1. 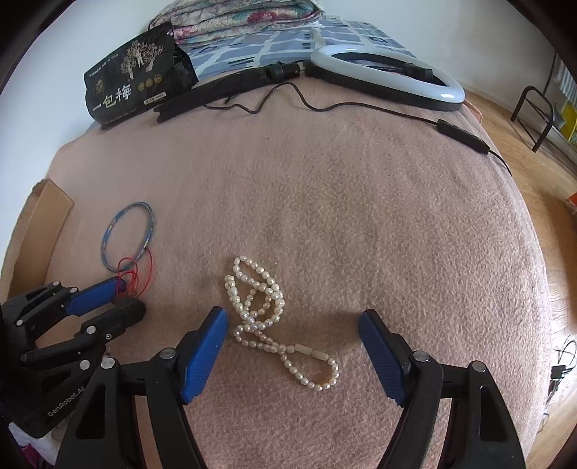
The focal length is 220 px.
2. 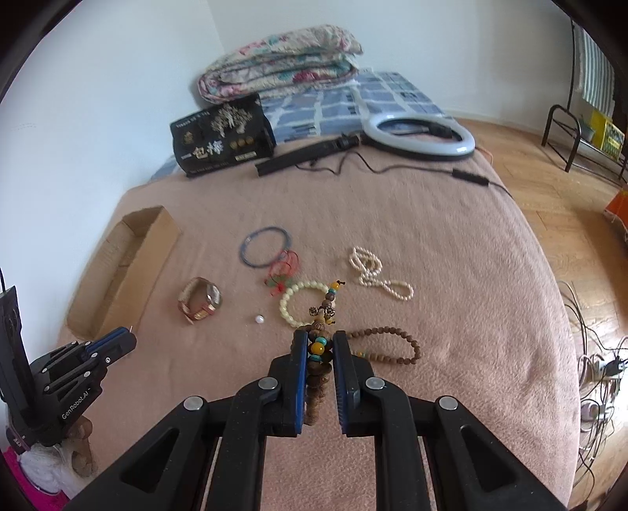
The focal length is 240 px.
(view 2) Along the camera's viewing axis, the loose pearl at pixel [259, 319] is 25.8 cm out.
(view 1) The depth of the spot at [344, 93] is 21.5 cm.
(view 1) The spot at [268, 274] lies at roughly 12.9 cm from the camera.
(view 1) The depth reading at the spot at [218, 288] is 13.2 cm.
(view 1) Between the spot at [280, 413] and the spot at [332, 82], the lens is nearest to the spot at [280, 413].
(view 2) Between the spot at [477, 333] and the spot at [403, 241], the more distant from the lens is the spot at [403, 241].
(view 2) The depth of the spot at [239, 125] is 43.1 cm.
